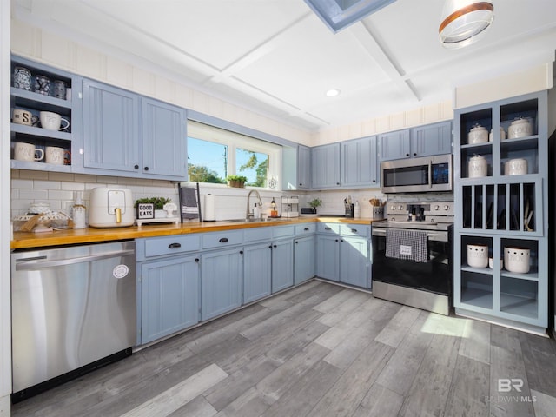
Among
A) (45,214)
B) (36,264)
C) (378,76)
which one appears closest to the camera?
(36,264)

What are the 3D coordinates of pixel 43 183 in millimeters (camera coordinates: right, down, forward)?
(-1861, -197, 1915)

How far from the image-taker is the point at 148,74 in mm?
2355

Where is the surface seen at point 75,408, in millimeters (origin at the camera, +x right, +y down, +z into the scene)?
(-1108, 1093, 1315)

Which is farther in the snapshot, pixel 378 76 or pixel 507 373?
pixel 378 76

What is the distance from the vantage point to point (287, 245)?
307 cm

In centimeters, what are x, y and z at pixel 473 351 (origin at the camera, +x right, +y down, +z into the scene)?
(150, 109, 184)

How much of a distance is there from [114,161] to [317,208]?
10.4 ft

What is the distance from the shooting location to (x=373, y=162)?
348 centimetres

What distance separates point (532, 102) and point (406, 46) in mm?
1277

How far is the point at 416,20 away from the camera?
178 cm

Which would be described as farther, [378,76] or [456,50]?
[378,76]

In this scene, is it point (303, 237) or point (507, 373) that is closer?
point (507, 373)

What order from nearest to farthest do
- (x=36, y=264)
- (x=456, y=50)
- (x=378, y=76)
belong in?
(x=36, y=264)
(x=456, y=50)
(x=378, y=76)

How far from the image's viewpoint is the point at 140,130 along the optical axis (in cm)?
221

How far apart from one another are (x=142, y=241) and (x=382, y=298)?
2.64 m

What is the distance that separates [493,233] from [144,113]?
3.47 meters

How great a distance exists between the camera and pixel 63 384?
1504 mm

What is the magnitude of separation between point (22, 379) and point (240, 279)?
158cm

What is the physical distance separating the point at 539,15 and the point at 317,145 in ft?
9.38

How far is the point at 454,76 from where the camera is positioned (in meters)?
2.54

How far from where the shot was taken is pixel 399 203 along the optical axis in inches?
129

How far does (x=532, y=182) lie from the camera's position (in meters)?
2.11
